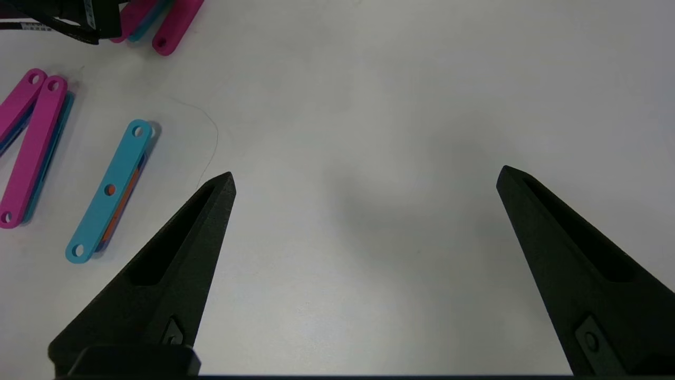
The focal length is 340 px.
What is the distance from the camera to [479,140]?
0.254 metres

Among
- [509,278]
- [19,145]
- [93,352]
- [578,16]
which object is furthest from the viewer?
[19,145]

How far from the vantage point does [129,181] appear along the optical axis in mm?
266

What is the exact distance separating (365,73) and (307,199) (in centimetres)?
10.9

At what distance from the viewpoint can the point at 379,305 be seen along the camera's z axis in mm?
239

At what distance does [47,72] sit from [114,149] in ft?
0.335

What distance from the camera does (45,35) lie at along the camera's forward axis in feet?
1.006

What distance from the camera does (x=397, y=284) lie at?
0.788 feet

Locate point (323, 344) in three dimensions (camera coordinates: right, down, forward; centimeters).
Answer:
(-1.2, 10.4, 23.7)

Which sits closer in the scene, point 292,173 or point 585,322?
point 585,322

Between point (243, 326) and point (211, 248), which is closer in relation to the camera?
point (211, 248)

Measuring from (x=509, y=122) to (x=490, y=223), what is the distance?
7.8cm

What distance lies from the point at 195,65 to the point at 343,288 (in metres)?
0.219

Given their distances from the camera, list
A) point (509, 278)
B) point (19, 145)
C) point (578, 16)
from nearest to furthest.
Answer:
point (509, 278) → point (578, 16) → point (19, 145)

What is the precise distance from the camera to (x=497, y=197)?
0.245 meters

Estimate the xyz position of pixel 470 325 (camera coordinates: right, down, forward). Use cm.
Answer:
(8.8, 8.8, 23.1)

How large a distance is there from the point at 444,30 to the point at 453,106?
6.4cm

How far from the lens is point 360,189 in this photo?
0.837ft

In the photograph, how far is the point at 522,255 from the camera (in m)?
0.236

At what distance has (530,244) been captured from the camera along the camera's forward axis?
0.330 feet

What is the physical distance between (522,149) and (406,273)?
0.124m

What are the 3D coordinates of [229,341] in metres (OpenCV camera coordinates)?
(-0.079, 0.105, 0.244)

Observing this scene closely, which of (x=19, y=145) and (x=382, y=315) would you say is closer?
(x=382, y=315)
